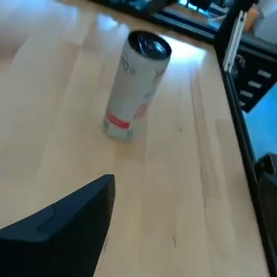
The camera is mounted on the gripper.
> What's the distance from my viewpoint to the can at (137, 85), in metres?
~0.305 m
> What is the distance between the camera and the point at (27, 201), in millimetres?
~299 mm
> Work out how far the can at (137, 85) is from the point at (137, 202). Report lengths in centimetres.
~15.4 cm
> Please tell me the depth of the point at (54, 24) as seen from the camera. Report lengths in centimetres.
~52.0 cm
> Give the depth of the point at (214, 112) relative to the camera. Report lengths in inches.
~19.9 in
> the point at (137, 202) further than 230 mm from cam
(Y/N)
Y
